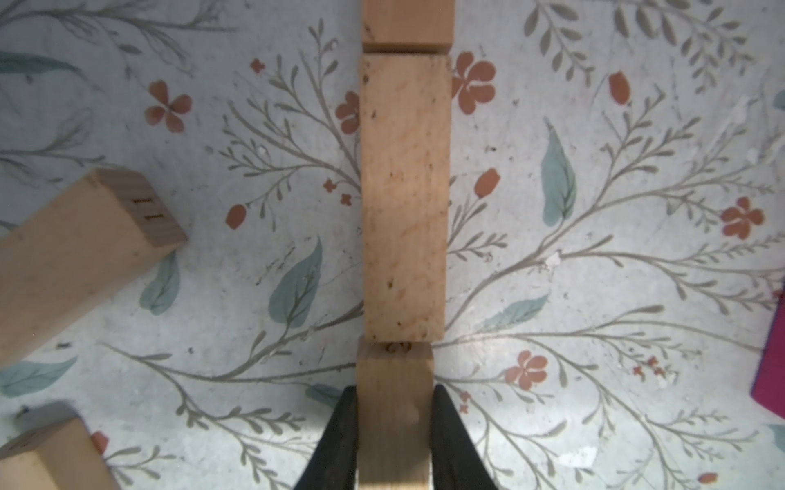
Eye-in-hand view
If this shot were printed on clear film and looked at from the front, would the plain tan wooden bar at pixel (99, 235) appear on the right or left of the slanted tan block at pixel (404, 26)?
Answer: Left.
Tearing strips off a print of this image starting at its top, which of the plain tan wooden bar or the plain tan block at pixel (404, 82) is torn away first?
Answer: The plain tan block.
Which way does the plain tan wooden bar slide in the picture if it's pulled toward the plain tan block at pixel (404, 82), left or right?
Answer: Right.
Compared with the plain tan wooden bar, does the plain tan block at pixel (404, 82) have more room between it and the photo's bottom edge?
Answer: Yes.
